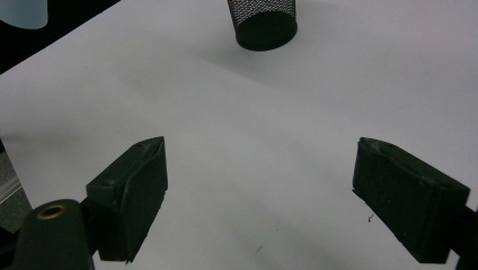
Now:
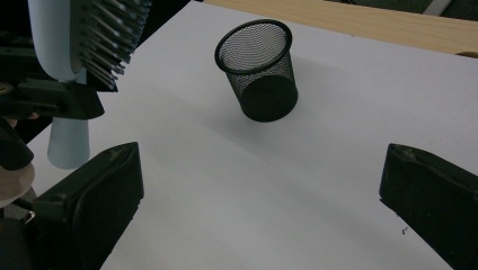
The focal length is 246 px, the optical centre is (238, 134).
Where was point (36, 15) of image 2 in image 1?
out of view
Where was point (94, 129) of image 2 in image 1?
[72, 66]
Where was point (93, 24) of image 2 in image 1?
moved
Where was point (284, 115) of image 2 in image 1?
[282, 44]
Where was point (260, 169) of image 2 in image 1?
[254, 91]
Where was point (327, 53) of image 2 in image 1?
out of view
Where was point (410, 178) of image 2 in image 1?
on the gripper
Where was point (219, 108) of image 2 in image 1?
[212, 42]
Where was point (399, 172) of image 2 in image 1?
on the gripper
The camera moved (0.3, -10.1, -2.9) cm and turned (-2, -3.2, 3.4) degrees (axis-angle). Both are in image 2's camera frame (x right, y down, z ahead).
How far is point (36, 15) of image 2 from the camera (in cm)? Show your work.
In image 1: out of view, so can't triangulate
Depth by eye ≈ 10.1 cm
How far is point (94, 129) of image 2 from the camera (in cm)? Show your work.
In image 1: (72, 66)
Lens distortion: small
Corrected for the turn = (72, 66) rotated by (2, 3.2, -3.4) degrees = (86, 69)
Disparity in y = 69 − 129 = -60 px
Pixels from centre = 69 − 134 = -65 px
Depth = (focal length × move down − pixels from centre × move ahead) / disparity = (246 × (-10.1) − (-65) × (-2.9)) / (-60) = (-2484.6 − 188.5) / (-60) = -2673.1 / (-60) = 44.6 cm
